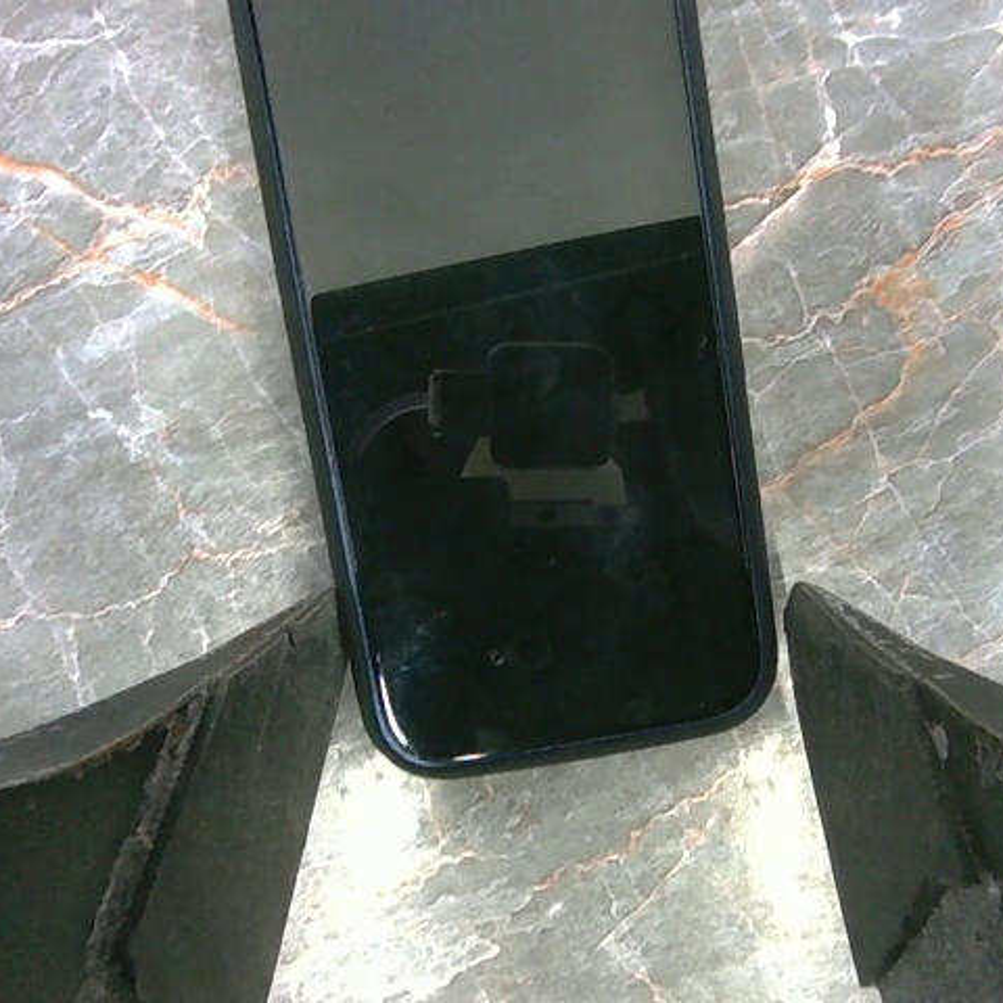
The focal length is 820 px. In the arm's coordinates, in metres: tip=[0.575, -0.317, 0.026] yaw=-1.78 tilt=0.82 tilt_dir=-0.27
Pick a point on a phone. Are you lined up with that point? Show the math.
Phone: pixel (492, 197)
Where the gripper would land, going straight down: (567, 606)
Gap right in the image ≈ -0.013 m
Gap up in the image ≈ 0.074 m
Image right, in the arm's axes = (cos(yaw), sin(yaw)) = (cos(-1.78), sin(-1.78)) = (-0.208, -0.978)
Image up, in the arm's axes = (-sin(yaw), cos(yaw)) = (0.978, -0.208)
Move = gap right × image right + gap up × image up = -0.013 × (-0.208, -0.978) + 0.074 × (0.978, -0.208) = (0.075, -0.003) m
Goal = tip + move = (0.575, -0.317) + (0.075, -0.003) = (0.650, -0.320) m
Distance to move = √(0.075² + (-0.003)²) = 0.075 m
Lined up (within 0.02 m)? 0.075 ≥ 0.02, so no
